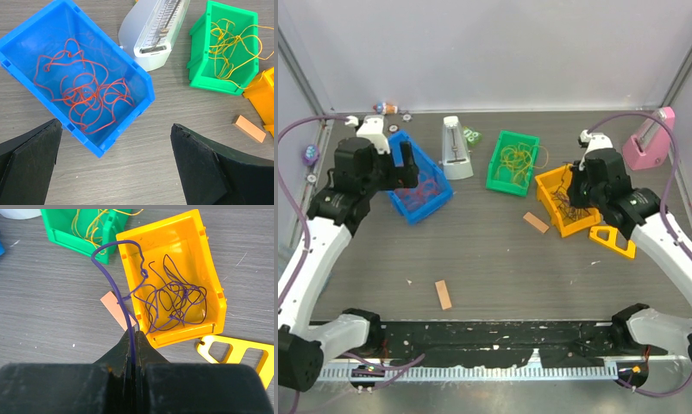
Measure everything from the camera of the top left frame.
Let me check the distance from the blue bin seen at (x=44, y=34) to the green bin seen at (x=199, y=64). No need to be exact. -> They're about 31cm apart.
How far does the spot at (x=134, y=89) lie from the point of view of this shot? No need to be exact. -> Depth: 36cm.
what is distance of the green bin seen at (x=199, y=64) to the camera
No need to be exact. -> 39cm or so.
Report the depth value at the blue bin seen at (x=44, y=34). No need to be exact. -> The depth is 32cm.
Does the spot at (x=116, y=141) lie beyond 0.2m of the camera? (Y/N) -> Y
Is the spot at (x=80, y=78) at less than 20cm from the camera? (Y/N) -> N
